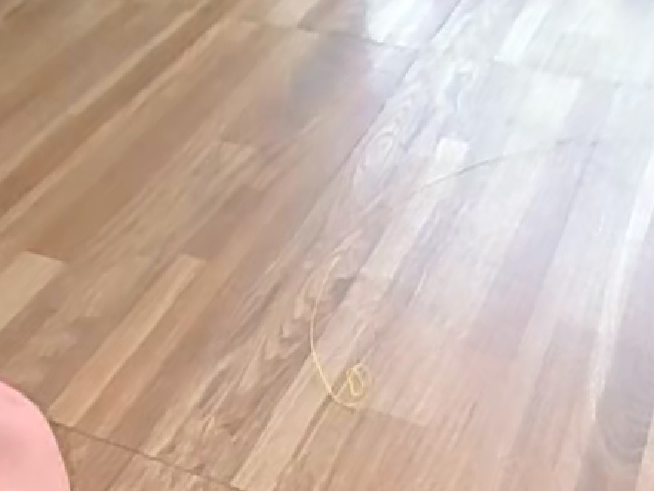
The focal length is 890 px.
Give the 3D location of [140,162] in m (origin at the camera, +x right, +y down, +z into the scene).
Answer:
(-0.185, -0.082, 0.886)

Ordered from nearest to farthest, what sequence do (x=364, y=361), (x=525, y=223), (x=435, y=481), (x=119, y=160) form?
(x=435, y=481) < (x=364, y=361) < (x=525, y=223) < (x=119, y=160)

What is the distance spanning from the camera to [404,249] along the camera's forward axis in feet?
2.514

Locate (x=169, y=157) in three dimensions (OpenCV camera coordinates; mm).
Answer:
(-156, -87, 884)

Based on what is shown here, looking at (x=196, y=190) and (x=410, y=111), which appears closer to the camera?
(x=196, y=190)

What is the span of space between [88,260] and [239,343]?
18.7cm

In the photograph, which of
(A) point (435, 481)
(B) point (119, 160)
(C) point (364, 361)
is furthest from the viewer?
(B) point (119, 160)

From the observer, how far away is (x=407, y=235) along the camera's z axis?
2.557 ft

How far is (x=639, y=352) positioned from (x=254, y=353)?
0.969 ft

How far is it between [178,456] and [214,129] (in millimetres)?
418

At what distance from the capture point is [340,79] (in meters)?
1.000

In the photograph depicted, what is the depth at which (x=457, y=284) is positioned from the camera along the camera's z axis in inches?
28.87

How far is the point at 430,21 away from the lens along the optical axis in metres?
1.094

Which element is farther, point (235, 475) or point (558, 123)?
point (558, 123)

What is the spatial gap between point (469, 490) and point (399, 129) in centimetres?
44.0

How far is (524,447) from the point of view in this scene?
611 millimetres

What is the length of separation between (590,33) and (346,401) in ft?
2.057

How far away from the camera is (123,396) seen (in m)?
0.670

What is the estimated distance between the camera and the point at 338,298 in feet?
2.412

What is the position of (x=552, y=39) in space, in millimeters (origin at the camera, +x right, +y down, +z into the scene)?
(269, -246, 1049)

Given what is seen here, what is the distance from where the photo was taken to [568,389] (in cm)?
64.4

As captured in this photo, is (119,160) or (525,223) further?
(119,160)

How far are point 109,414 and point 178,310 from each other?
117 millimetres
